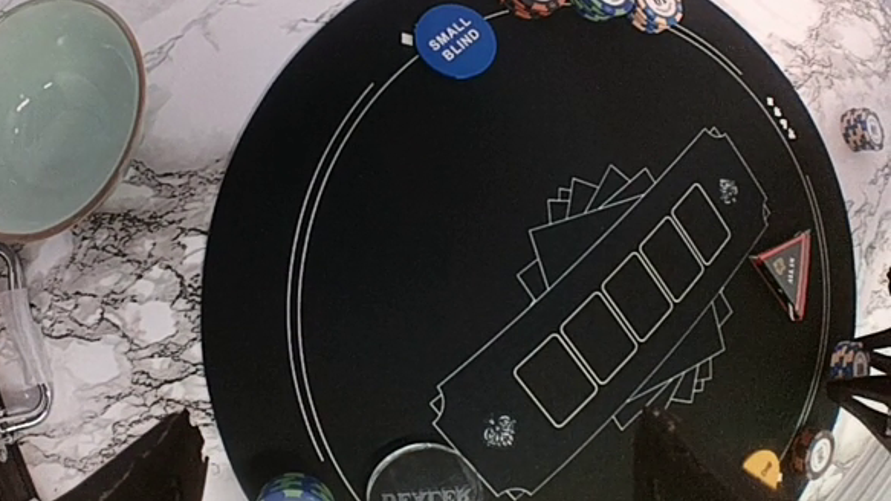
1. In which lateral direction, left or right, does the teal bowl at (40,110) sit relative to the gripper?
For the teal bowl at (40,110), it's left.
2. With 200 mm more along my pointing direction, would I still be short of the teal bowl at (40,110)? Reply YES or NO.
NO
